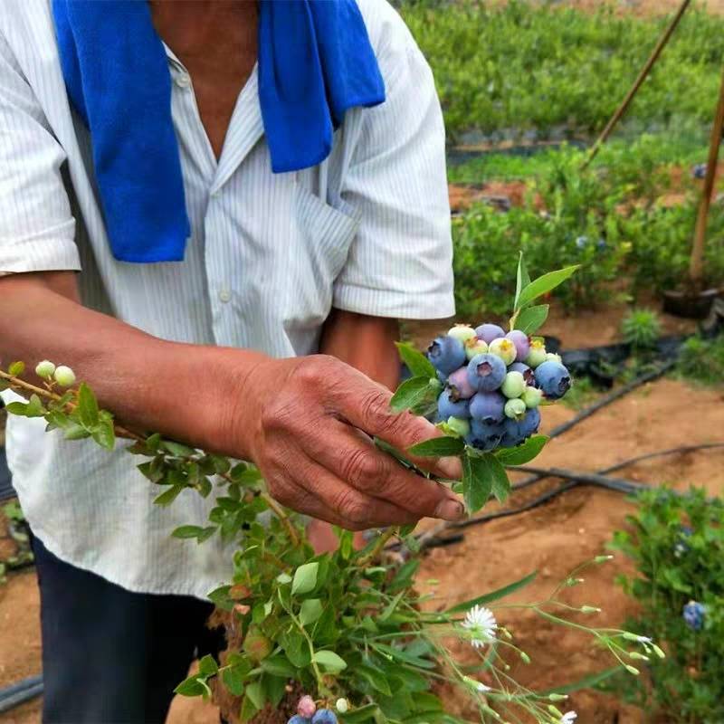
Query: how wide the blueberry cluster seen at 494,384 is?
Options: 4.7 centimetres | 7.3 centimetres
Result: 7.3 centimetres
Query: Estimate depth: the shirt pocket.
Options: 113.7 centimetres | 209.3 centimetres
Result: 113.7 centimetres
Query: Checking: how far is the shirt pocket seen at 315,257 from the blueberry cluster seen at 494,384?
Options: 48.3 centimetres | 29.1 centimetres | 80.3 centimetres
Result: 48.3 centimetres
